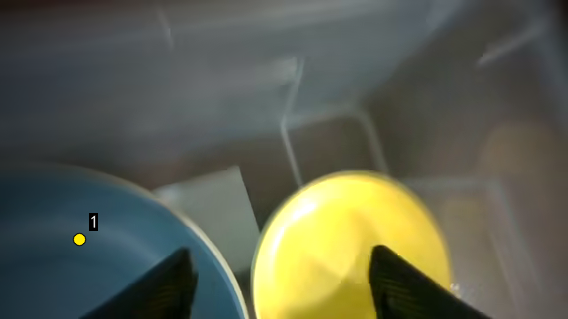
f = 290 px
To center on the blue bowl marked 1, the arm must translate left.
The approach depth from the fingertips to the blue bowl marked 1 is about five centimetres.
